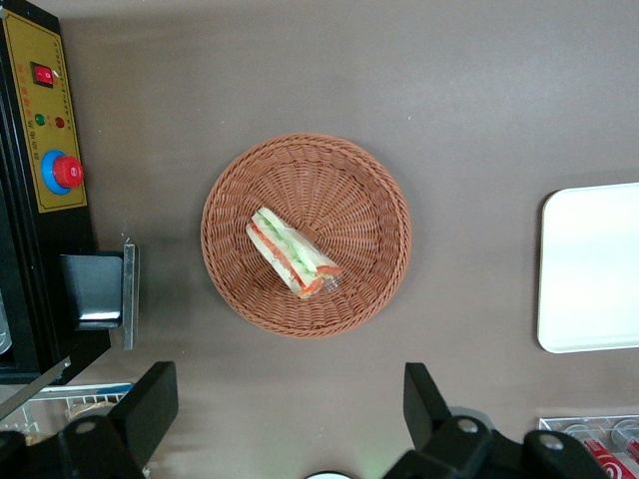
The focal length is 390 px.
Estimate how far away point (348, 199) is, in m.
0.56
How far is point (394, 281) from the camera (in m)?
0.55
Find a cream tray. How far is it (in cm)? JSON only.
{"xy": [589, 270], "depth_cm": 59.2}
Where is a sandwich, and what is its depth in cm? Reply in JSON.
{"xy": [292, 252], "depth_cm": 50.0}
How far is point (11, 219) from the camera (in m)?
0.44
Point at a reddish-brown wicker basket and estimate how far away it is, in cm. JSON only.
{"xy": [369, 200], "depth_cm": 56.4}
